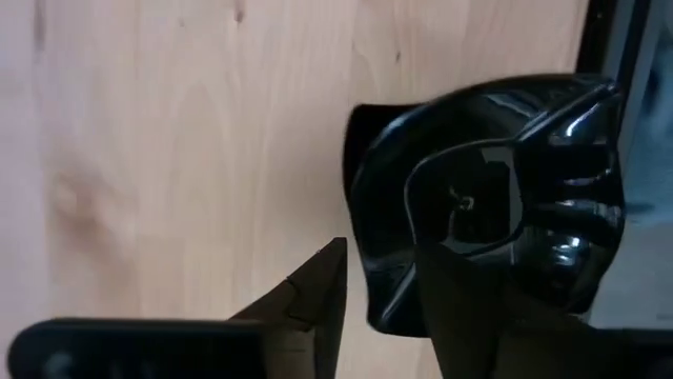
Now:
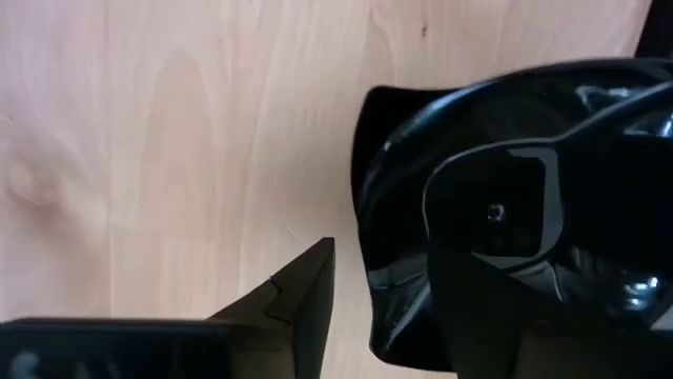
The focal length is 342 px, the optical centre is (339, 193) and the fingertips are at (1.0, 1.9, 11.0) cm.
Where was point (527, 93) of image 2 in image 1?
[482, 102]
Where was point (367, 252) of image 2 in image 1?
[358, 241]
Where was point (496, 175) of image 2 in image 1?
[464, 171]
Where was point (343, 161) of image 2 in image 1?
[336, 170]
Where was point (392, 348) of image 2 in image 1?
[384, 322]
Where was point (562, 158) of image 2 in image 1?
[515, 154]
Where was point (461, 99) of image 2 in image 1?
[428, 110]
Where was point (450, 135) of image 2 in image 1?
[422, 140]
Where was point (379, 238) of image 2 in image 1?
[370, 232]
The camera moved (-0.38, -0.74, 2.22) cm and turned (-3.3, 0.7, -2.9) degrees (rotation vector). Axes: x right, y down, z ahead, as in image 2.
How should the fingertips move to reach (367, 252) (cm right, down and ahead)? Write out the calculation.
Same point in image 1: (358, 241)
Lens distortion: small
Without the rotation = (358, 241) rotated by (3.3, -0.7, 2.9) degrees = (352, 222)
Disparity in y = 222 − 252 = -30 px
Pixels from centre = 222 − 193 = 29 px
Depth = (focal length × move down − pixels from centre × move ahead) / disparity = (342 × (-0.74) − 29 × 2.22) / (-30) = (-253.08 − 64.38) / (-30) = -317.46 / (-30) = 10.6 cm
Right of the camera = (x − centre x) × depth / focal length = (367 − 339) × 10.6 / 342 = 0.9 cm
Down from the camera = (y − centre y) × depth / focal length = (252 − 193) × 10.6 / 342 = 1.8 cm
From the fingertips = (right, down, depth) − fingertips = (0.9, 1.8, 10.6) − (1.0, 1.9, 11.0) = (-0.1, -0.1, -0.4) cm
Would the fingertips close on that exact spot? yes
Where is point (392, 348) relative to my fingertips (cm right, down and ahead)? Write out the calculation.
Same point in image 1: (384, 322)
Lens distortion: small
Without the rotation = (384, 322) rotated by (3.3, -0.7, 2.9) degrees = (373, 302)
Disparity in y = 302 − 348 = -46 px
Pixels from centre = 302 − 193 = 109 px
Depth = (focal length × move down − pixels from centre × move ahead) / disparity = (342 × (-0.74) − 109 × 2.22) / (-46) = (-253.08 − 241.98) / (-46) = -495.06 / (-46) = 10.8 cm
Right of the camera = (x − centre x) × depth / focal length = (392 − 339) × 10.8 / 342 = 1.7 cm
Down from the camera = (y − centre y) × depth / focal length = (348 − 193) × 10.8 / 342 = 4.9 cm
From the fingertips = (right, down, depth) − fingertips = (1.7, 4.9, 10.8) − (1.0, 1.9, 11.0) = (0.7, 3.0, -0.2) cm
Would the fingertips close on that exact spot? no
